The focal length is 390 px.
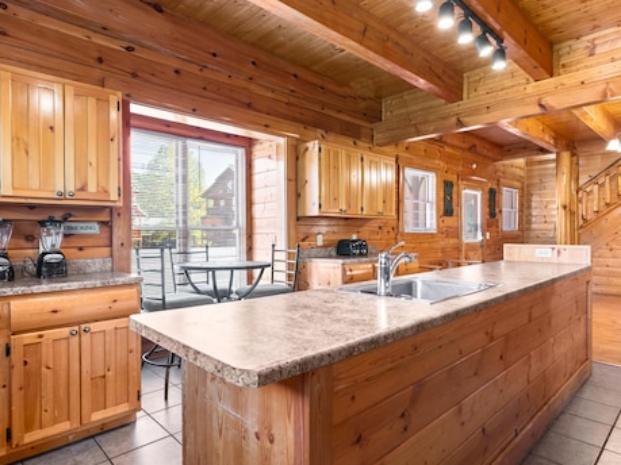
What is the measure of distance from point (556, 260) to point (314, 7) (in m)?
2.85

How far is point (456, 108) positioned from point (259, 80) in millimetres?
2136

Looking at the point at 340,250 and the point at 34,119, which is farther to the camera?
the point at 340,250

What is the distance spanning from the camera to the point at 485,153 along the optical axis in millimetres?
7300

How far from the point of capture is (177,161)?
420cm

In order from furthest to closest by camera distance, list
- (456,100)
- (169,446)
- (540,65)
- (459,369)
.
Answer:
(456,100) > (540,65) > (169,446) > (459,369)

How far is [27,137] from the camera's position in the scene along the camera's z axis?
2.24 metres

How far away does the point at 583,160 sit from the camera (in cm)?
851

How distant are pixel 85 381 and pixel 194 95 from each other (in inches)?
93.9

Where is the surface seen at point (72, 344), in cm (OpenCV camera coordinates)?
(-135, 63, 212)

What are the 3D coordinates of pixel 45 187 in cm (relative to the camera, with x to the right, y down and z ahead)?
(-159, -27, 229)

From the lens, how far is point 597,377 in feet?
10.8

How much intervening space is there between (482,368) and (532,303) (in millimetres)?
720

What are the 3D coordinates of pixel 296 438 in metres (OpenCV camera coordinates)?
(-0.04, 0.53, 0.98)

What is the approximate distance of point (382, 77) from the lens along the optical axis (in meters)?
4.48

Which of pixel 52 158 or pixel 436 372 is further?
pixel 52 158

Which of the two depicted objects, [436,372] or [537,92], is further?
[537,92]

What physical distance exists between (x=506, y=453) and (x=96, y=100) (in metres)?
3.12

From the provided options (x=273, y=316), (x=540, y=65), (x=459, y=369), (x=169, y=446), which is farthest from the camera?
(x=540, y=65)

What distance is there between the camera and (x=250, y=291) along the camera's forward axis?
136 inches

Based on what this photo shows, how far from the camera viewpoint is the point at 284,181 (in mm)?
4182

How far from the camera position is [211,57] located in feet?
11.4

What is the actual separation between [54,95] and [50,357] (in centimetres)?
155
